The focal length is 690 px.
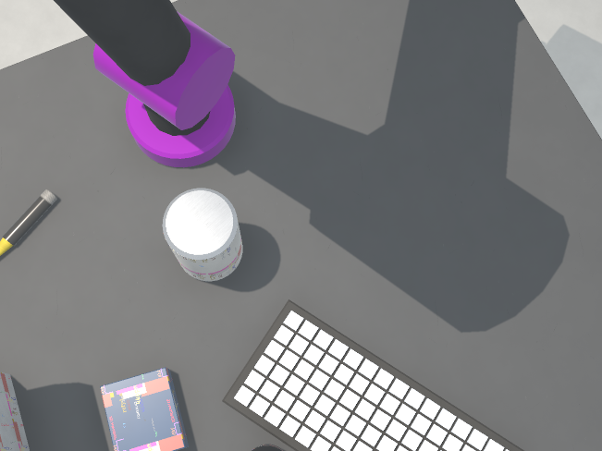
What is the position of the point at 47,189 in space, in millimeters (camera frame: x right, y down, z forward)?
(-287, -40, 783)

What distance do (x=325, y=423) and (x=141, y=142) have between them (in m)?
0.371

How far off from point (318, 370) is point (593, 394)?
11.80 inches

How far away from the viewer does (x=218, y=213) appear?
68.2 cm

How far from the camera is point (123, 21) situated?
1.728 ft

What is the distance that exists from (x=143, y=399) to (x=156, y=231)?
191 millimetres

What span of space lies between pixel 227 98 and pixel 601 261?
0.467m

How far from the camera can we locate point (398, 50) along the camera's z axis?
0.864 m

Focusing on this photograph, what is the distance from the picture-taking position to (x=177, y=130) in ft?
2.534

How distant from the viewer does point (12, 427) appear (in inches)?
27.22

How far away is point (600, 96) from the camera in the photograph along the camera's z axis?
5.949 ft

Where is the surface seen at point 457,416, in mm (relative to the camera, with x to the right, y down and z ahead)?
(164, 201, 727)

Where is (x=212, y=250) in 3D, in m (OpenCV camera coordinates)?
(-0.086, 0.025, 0.671)

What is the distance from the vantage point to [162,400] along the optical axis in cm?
70.7

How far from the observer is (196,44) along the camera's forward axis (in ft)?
2.154

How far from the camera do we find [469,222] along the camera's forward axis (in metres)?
0.803
